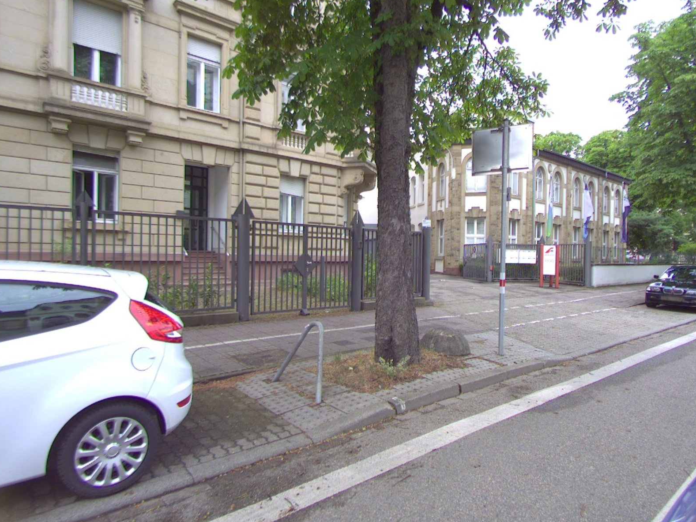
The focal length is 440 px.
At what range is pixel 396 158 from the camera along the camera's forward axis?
5195mm

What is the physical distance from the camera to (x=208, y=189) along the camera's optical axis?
16.2m

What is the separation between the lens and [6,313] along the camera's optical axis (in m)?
3.55

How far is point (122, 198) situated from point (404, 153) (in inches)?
401

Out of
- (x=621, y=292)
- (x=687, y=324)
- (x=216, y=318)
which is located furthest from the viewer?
(x=621, y=292)

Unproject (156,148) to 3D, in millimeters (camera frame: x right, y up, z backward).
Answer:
(-5715, 3233, -13294)

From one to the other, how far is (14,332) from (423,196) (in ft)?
97.6

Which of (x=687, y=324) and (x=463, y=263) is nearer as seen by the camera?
(x=687, y=324)

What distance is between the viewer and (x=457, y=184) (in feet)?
83.4

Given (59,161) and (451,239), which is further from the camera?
(451,239)

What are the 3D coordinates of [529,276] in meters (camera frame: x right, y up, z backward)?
(9.11, -0.72, -21.59)

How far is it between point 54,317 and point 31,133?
35.9 feet

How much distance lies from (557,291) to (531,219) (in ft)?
37.3

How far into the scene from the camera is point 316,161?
54.6 feet

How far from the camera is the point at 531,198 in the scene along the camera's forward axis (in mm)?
26805

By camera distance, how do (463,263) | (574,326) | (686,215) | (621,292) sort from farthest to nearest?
(686,215)
(463,263)
(621,292)
(574,326)

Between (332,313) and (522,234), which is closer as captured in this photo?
(332,313)

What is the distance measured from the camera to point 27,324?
3.58m

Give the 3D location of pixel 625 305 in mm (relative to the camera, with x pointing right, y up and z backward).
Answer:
(8779, -1342, -13579)

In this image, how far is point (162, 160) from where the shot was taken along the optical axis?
13.4 metres

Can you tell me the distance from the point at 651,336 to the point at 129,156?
13834mm

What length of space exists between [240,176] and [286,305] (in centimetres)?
662

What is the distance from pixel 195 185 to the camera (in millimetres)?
18776
